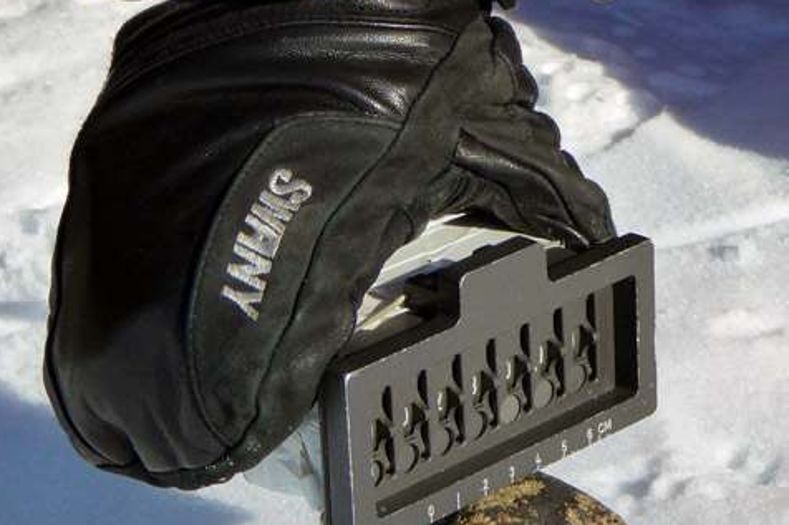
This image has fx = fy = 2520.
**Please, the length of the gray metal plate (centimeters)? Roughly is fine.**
13

